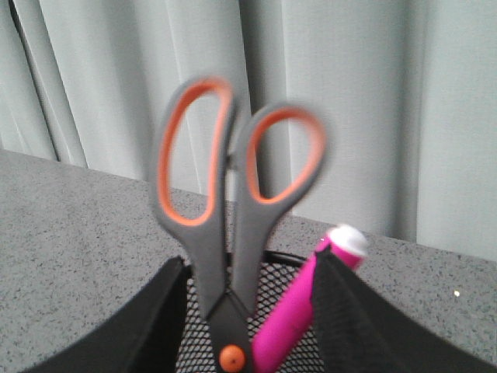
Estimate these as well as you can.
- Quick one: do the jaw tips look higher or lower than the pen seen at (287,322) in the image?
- In the image, the jaw tips appear higher than the pen seen at (287,322).
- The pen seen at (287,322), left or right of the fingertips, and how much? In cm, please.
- It comes to 1.3 centimetres right.
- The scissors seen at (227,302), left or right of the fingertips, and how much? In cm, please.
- It comes to 1.0 centimetres left.
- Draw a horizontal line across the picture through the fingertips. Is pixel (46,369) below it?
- Yes.
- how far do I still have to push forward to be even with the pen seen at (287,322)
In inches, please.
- That'd be 0.6 inches.
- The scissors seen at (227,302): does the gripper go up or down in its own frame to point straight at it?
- You'd move down.
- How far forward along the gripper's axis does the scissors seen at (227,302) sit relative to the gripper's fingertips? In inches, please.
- Something like 1.1 inches.
